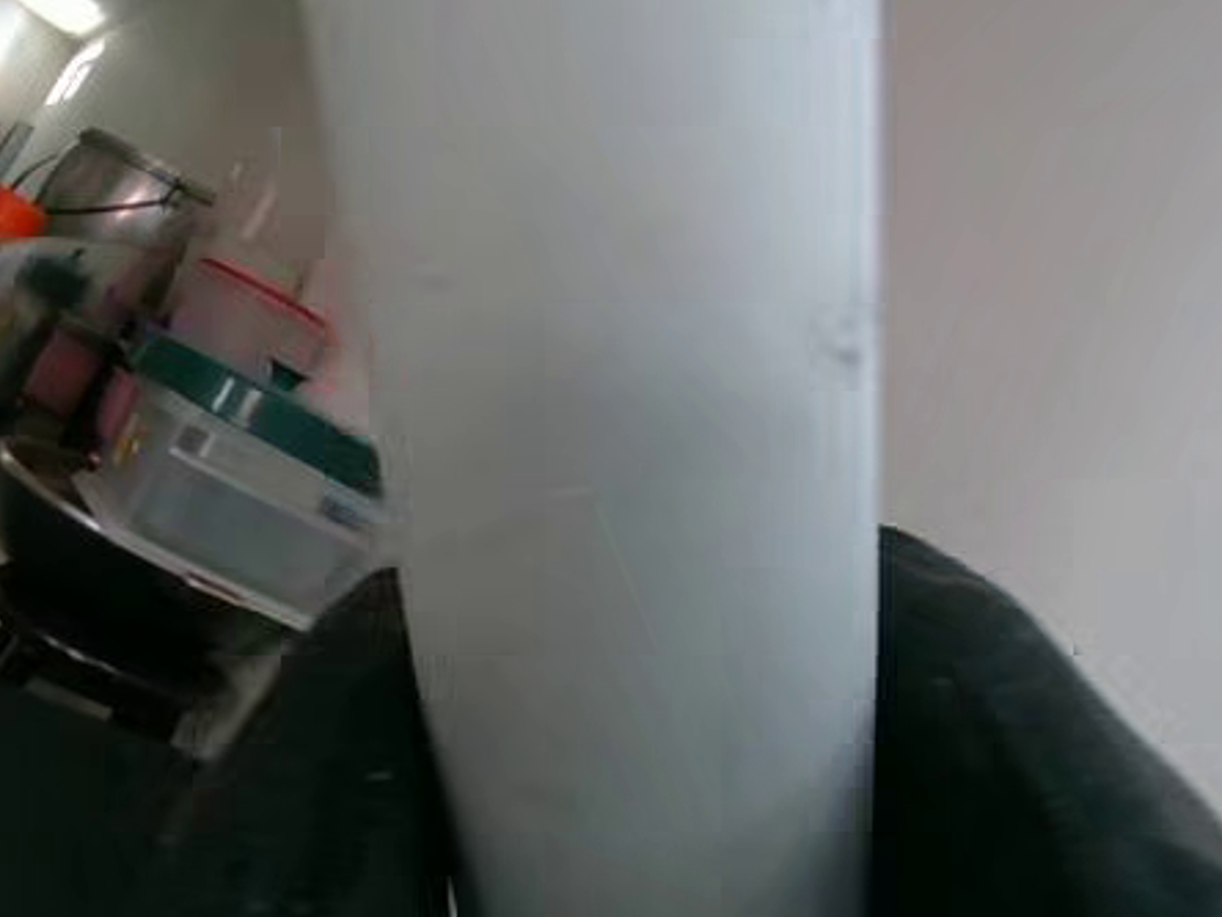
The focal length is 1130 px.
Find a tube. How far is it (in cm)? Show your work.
Position in the image: (598, 464)
Endpoints: (381, 435), (876, 435)
Apparent size = 876 - 381 = 495 px
Real size ~ 2.9 cm
Distance = focal length * real size / apparent size = 1130 * 2.9 / 495 = 6.6 cm
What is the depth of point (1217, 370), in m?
0.767
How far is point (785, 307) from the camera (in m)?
0.061
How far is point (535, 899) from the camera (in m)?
0.071
